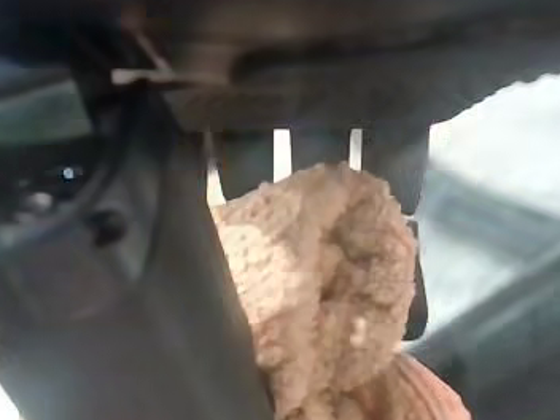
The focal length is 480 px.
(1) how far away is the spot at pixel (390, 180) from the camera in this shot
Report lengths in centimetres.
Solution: 10.5 centimetres
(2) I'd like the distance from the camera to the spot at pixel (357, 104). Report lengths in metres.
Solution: 0.070 metres
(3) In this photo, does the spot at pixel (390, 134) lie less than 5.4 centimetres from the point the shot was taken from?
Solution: no
